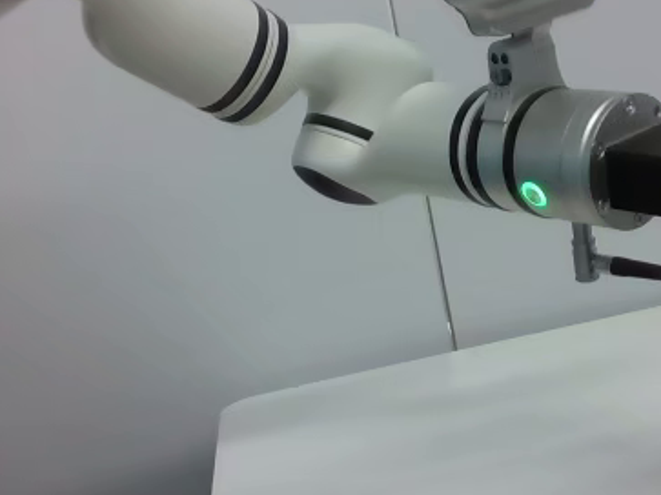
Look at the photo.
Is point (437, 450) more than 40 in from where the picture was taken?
no

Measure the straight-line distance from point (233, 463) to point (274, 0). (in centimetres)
approx 33.9 cm

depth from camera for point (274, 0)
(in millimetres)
Somewhere near 814 mm.

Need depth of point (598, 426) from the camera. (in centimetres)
About 62.4 cm.

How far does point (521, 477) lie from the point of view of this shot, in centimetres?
Depth: 57.4 cm.

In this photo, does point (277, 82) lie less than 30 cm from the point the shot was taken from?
no

